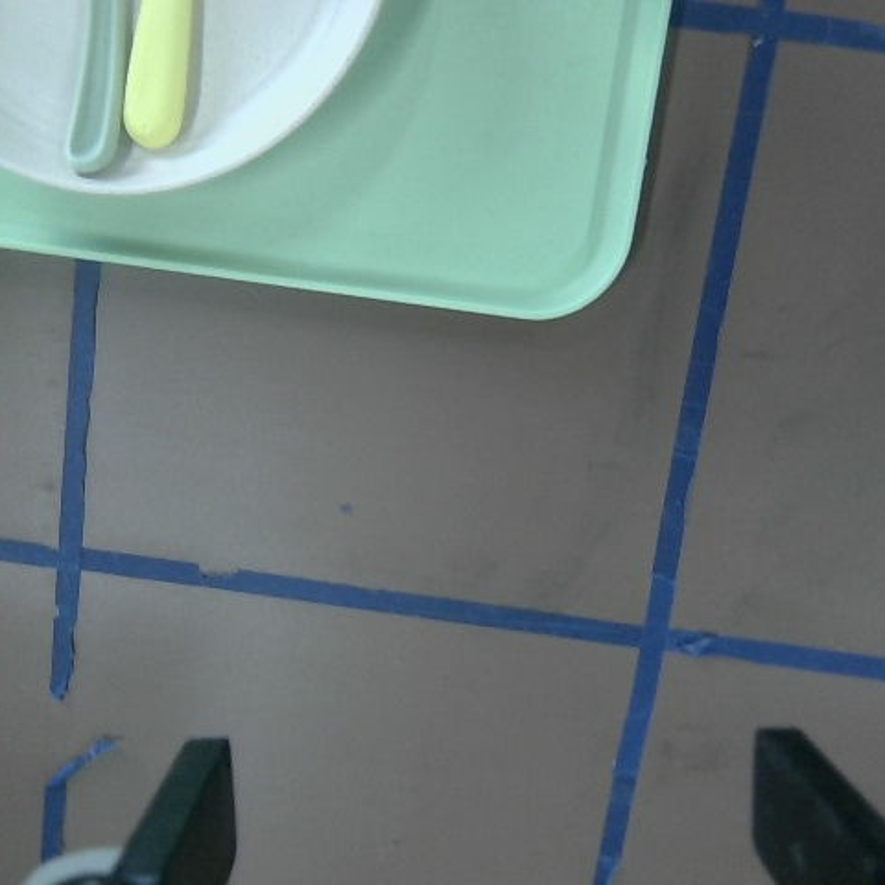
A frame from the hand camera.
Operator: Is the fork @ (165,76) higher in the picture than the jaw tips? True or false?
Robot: True.
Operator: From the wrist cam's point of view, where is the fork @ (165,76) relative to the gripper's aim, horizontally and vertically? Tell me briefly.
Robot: 105 mm left and 173 mm up, then it's aligned.
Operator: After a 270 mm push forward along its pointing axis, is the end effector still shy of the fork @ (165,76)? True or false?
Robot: False.
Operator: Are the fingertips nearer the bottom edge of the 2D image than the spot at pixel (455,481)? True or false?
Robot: True.
